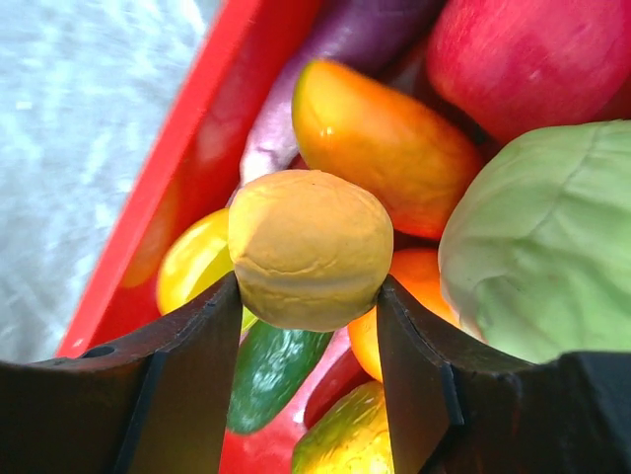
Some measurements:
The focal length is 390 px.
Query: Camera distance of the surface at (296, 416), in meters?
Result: 0.268 meters.
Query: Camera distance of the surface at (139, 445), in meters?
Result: 0.068 meters.
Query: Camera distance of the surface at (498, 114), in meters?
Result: 0.151 meters.
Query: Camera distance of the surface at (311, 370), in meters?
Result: 0.227 meters.
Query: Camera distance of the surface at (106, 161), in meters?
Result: 0.253 meters.
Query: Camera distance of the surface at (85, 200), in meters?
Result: 0.261 meters.
